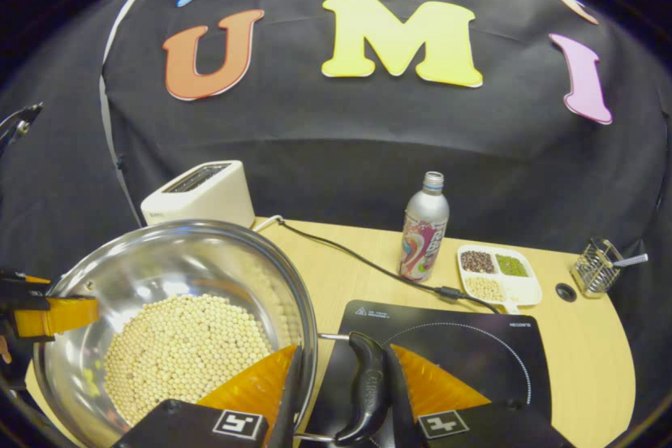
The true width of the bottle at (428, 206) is 6.3 cm.
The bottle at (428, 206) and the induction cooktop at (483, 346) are 22.7 cm apart.
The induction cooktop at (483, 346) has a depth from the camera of 26.1 cm.
